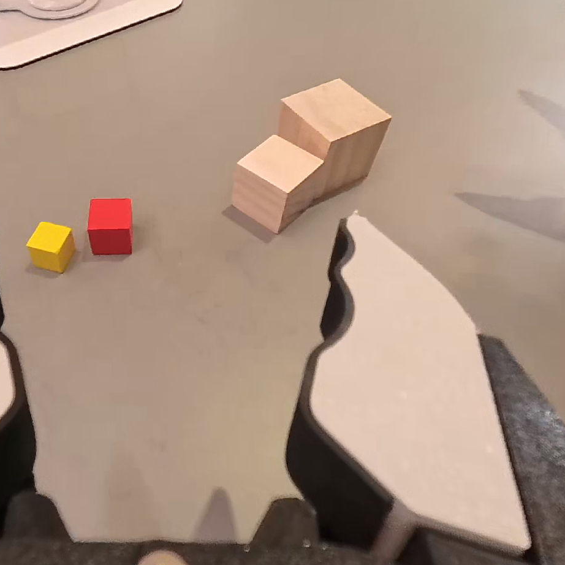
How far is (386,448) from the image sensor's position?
0.245ft

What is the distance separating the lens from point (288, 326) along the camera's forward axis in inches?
11.32

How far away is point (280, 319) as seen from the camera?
29.0 cm

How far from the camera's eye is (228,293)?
0.29 m

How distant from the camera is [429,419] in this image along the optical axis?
0.263 feet

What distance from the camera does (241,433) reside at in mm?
249

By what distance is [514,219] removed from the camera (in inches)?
14.51
